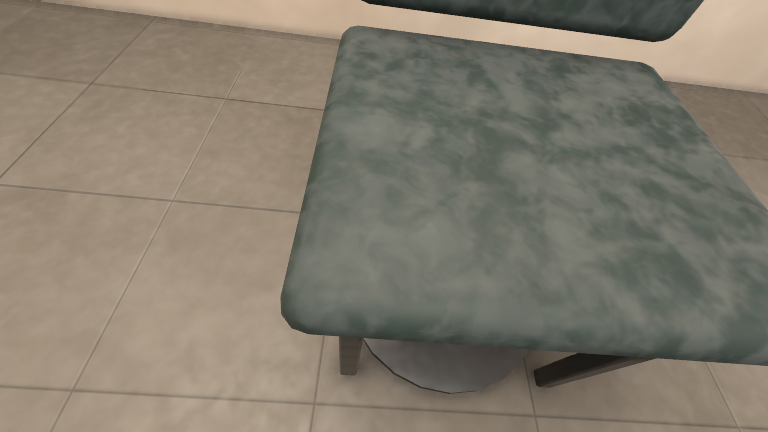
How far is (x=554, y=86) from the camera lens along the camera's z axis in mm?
479

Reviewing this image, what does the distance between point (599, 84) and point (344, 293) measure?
0.504 m

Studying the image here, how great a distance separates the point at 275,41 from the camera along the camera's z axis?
1.376 metres

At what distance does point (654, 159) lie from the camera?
0.405 metres

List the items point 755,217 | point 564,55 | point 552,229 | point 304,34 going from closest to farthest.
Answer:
1. point 552,229
2. point 755,217
3. point 564,55
4. point 304,34

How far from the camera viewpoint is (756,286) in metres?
0.311

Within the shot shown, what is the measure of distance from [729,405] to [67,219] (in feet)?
5.271

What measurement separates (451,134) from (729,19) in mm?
1754

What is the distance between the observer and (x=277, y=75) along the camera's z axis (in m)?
1.240

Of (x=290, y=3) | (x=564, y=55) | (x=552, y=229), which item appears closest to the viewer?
(x=552, y=229)

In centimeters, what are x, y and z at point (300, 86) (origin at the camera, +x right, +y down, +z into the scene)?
(-31.3, -48.5, 121.6)

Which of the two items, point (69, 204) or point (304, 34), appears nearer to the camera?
point (69, 204)

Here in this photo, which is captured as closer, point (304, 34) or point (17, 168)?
point (17, 168)

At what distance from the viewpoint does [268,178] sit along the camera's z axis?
3.111 ft

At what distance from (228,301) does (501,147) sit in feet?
2.167

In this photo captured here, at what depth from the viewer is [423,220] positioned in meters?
0.314

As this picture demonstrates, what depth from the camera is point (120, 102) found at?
1.065m

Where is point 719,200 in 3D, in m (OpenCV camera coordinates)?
(0.387, -0.018, 0.375)

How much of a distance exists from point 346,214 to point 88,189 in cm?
93.4

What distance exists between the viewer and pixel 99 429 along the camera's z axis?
0.580 metres

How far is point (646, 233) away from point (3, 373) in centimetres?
106.4

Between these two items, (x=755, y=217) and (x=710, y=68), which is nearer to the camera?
(x=755, y=217)

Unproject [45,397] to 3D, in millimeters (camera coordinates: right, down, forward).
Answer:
(-624, 334, 598)
